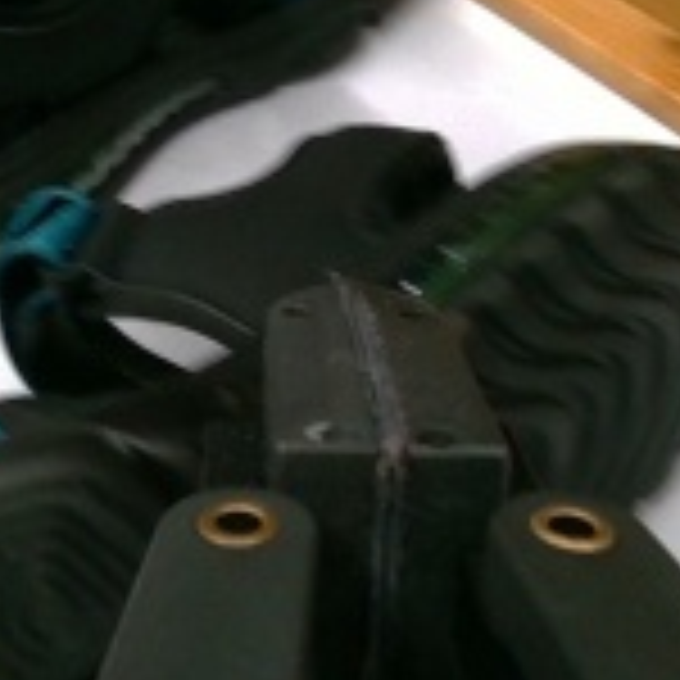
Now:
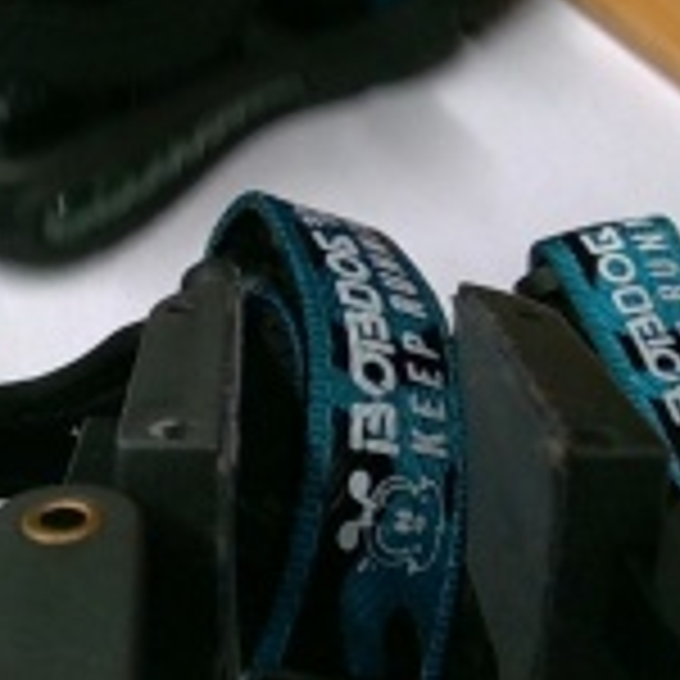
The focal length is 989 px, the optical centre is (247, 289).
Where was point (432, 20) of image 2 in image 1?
[338, 11]
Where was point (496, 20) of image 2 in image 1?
[393, 10]
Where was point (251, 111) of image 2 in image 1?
[170, 112]
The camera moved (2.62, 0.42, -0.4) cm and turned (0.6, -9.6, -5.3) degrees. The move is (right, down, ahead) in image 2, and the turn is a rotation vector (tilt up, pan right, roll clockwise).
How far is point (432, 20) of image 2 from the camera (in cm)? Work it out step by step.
In image 1: (338, 11)
Lens distortion: small
Without the rotation = (338, 11) rotated by (-0.6, 9.6, 5.3) degrees = (535, 31)
Shift in x = 535 − 432 = 103 px
Pixels from centre = 535 − 247 = 288 px
Depth = (focal length × move right − pixels from centre × move ahead) / shift = (989 × 2.62 − 288 × (-0.4)) / 103 = (2591.18 − (-115.2)) / 103 = 2706.38 / 103 = 26.3 cm
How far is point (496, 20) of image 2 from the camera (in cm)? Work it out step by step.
In image 1: (393, 10)
Lens distortion: small
Without the rotation = (393, 10) rotated by (-0.6, 9.6, 5.3) degrees = (594, 33)
Shift in x = 594 − 496 = 98 px
Pixels from centre = 594 − 247 = 347 px
Depth = (focal length × move right − pixels from centre × move ahead) / shift = (989 × 2.62 − 347 × (-0.4)) / 98 = (2591.18 − (-138.8)) / 98 = 2729.98 / 98 = 27.9 cm
